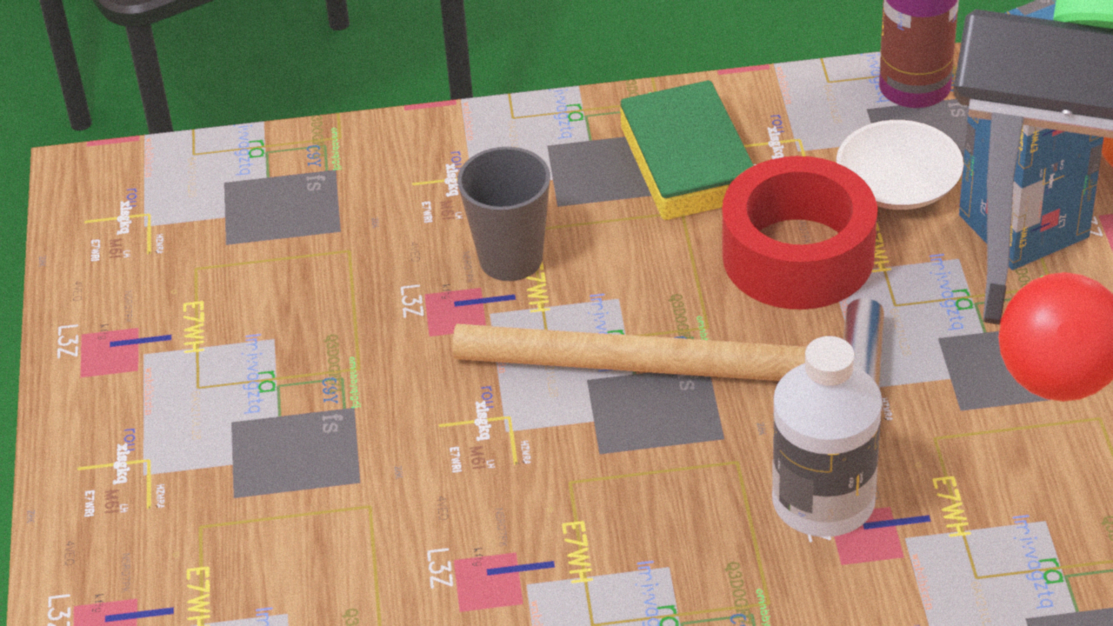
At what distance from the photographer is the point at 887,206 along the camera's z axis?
1806 millimetres

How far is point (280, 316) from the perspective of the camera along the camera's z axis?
5.850ft

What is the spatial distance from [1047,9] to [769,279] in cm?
26.7

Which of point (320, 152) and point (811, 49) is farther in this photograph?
point (811, 49)

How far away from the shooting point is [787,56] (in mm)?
3291

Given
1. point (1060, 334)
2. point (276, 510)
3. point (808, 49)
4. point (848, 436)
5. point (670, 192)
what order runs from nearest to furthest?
point (1060, 334), point (848, 436), point (276, 510), point (670, 192), point (808, 49)

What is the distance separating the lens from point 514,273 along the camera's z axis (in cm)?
179.0

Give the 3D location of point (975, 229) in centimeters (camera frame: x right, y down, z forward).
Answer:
(30.5, -6.1, 180.6)

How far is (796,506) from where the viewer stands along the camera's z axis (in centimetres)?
160.5

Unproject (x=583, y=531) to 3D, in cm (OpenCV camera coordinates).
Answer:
(1.7, 14.4, 163.0)

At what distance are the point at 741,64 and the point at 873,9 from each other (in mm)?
212

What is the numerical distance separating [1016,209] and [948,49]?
19.0 cm

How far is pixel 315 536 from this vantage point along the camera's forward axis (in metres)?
1.638

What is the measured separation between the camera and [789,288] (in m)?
1.748

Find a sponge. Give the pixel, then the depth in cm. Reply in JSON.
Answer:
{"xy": [684, 147], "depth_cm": 184.7}

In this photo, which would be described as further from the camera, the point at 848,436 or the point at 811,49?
the point at 811,49

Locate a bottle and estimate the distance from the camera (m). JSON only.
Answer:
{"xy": [826, 442], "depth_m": 1.550}

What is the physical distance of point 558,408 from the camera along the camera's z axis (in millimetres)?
1707

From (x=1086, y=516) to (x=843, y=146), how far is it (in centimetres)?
36.8
